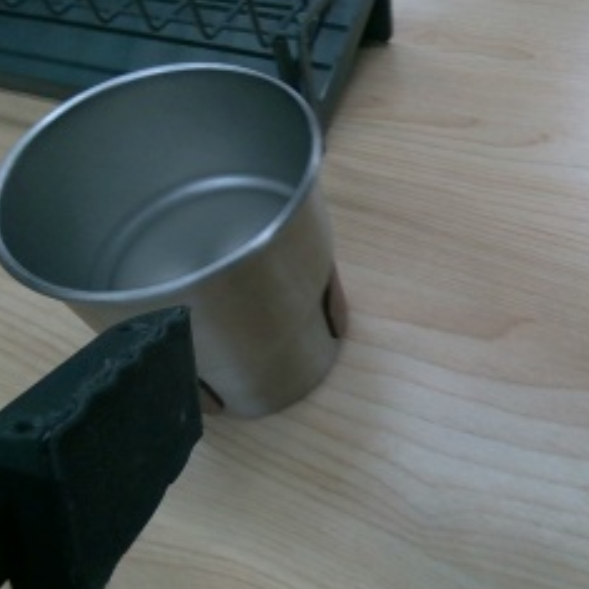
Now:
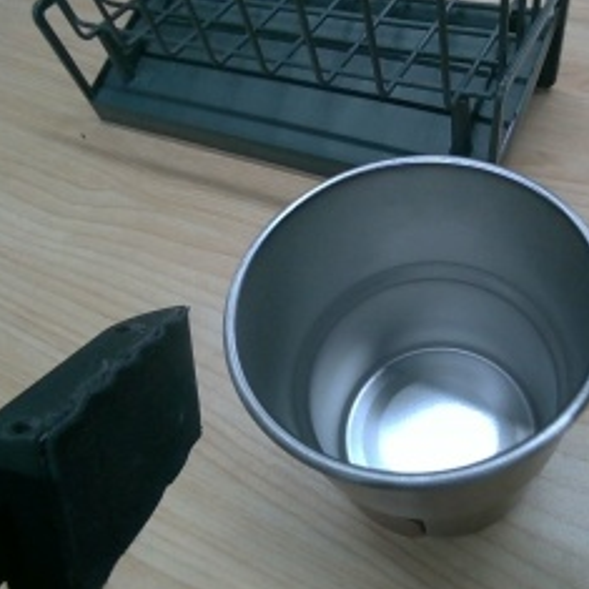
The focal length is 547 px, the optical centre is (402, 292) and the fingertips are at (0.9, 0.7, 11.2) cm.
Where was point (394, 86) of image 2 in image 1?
[219, 31]
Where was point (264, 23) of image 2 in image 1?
out of view
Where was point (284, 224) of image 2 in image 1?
[58, 124]
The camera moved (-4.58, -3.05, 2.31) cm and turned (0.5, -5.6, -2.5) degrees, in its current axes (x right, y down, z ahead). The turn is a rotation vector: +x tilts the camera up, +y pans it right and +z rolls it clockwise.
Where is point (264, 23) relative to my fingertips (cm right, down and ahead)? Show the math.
In image 1: out of view, so can't triangulate
Depth by eye ≈ 26.1 cm
Right of the camera = (x - centre x) * depth / focal length = (264 - 402) * 26.1 / 547 = -6.6 cm
Down from the camera = (y - centre y) * depth / focal length = (23 - 292) * 26.1 / 547 = -12.8 cm
Offset = (right, down, depth) - fingertips = (-6.6, -12.8, 26.1) - (0.9, 0.7, 11.2) = (-7.5, -13.5, 14.9) cm
Between the fingers? no
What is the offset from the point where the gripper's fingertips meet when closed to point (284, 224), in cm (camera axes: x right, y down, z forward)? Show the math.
In image 1: (58, 124)
Lens distortion: small
With the camera's turn undone = (58, 124) rotated by (-0.5, 5.6, 2.5) degrees = (136, 125)
Disparity in x = 136 - 284 = -148 px
Pixels from centre = 136 - 402 = -266 px
Depth = (focal length * move right - pixels from centre * move ahead) / disparity = (547 * (-4.58) - (-266) * 2.31) / (-148) = (-2505.26 - (-614.46)) / (-148) = -1890.8 / (-148) = 12.8 cm
Right of the camera = (x - centre x) * depth / focal length = (284 - 402) * 12.8 / 547 = -2.8 cm
Down from the camera = (y - centre y) * depth / focal length = (224 - 292) * 12.8 / 547 = -1.6 cm
Offset = (right, down, depth) - fingertips = (-2.8, -1.6, 12.8) - (0.9, 0.7, 11.2) = (-3.7, -2.3, 1.6) cm
Between the fingers? no
